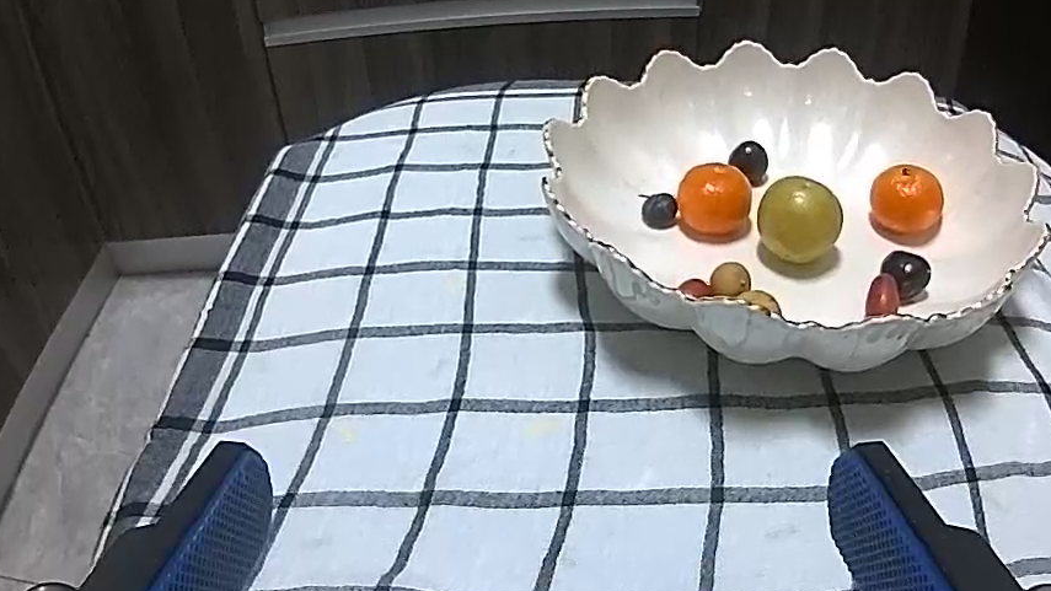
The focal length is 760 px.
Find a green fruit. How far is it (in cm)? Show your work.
Pixel: (800, 219)
Opposite edges: (800, 177), (800, 263)
Span in pixels = 263 - 177 = 86 px
Real span ≈ 4.6 cm
Depth = focal length × real span / span in pixels = 760 × 4.6 / 86 = 40.7 cm
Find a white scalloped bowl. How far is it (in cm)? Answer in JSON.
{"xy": [827, 124], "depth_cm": 48.6}
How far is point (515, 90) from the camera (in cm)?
60.2
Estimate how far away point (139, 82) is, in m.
0.962
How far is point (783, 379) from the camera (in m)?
0.352
